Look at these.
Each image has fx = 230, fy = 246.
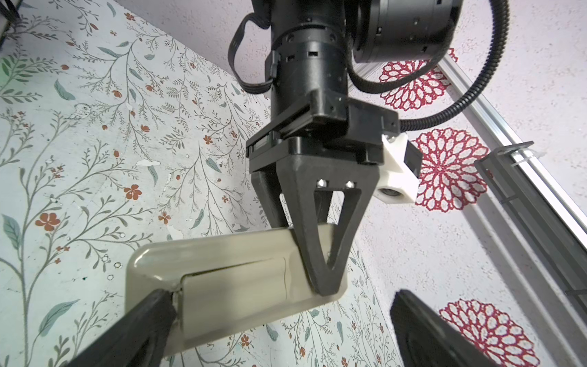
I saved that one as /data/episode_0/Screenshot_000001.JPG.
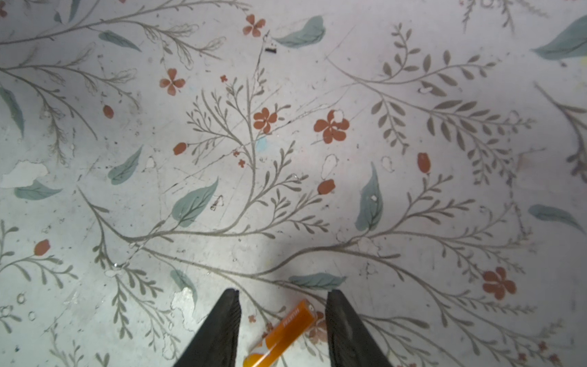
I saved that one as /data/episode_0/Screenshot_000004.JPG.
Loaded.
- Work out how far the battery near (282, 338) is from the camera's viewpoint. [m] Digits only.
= 0.11
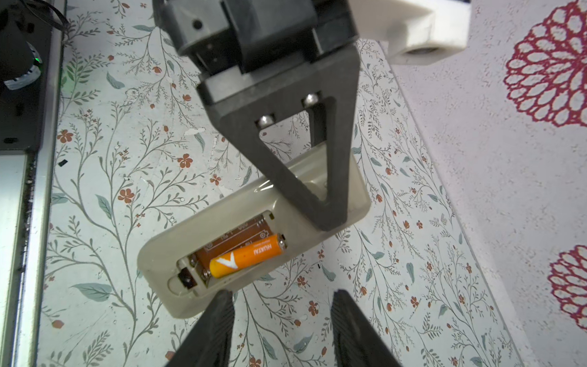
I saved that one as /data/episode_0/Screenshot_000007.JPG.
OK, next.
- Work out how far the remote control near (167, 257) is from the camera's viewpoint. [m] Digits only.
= 0.12
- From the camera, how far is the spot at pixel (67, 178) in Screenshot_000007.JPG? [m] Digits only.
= 0.24
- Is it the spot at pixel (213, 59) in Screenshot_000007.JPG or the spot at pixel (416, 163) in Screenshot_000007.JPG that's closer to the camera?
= spot at pixel (213, 59) in Screenshot_000007.JPG
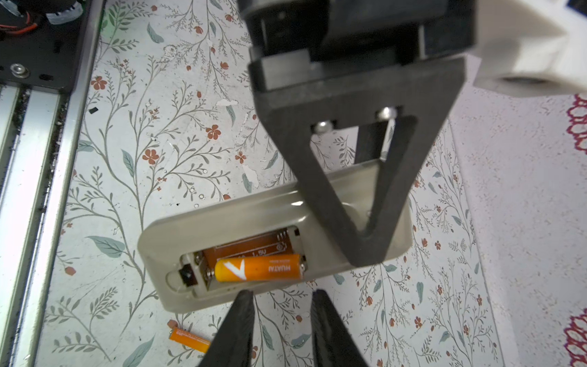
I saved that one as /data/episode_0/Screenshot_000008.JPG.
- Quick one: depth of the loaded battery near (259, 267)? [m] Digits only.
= 0.11
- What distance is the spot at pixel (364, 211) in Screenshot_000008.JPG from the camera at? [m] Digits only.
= 0.10
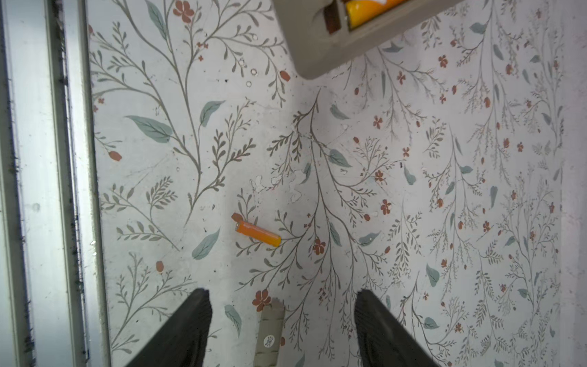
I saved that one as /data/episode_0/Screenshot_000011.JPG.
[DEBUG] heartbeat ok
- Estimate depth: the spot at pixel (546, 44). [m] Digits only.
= 0.41
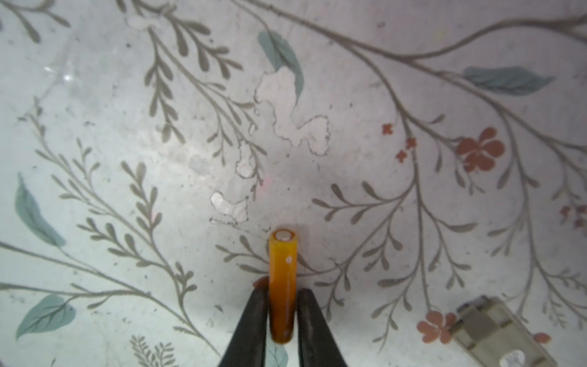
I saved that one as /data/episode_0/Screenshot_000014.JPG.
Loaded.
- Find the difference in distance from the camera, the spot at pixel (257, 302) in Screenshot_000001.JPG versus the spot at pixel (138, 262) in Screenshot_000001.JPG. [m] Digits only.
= 0.03
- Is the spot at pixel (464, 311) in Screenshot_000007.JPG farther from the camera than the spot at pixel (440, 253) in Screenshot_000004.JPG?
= yes
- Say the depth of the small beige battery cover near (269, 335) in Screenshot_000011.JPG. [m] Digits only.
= 0.23
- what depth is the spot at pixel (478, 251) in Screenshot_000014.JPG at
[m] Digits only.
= 0.10
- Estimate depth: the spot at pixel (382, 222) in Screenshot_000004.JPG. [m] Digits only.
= 0.12
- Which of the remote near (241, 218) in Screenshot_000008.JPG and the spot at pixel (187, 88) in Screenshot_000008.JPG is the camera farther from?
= spot at pixel (187, 88) in Screenshot_000008.JPG
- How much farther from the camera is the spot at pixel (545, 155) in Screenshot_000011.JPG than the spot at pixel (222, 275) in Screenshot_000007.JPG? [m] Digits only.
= 0.30
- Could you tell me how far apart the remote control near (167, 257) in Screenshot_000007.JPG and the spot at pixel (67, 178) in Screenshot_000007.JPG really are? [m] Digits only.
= 0.22
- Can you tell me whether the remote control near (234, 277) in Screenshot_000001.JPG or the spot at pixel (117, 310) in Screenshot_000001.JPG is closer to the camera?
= remote control near (234, 277) in Screenshot_000001.JPG
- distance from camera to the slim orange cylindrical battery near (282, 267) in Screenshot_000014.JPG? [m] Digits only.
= 0.08
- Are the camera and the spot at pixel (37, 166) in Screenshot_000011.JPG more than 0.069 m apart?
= yes
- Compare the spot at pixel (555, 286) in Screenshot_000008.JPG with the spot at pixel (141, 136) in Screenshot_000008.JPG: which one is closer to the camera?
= spot at pixel (141, 136) in Screenshot_000008.JPG
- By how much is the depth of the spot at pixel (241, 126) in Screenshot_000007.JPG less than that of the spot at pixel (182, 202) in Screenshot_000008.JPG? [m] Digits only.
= 0.17
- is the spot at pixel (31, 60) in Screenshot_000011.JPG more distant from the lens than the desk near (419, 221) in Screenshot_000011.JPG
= no
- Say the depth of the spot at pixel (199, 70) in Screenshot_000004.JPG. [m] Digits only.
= 0.12
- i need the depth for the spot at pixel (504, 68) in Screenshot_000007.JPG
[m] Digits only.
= 0.50
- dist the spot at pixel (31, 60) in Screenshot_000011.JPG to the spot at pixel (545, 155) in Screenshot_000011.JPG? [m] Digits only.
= 0.68
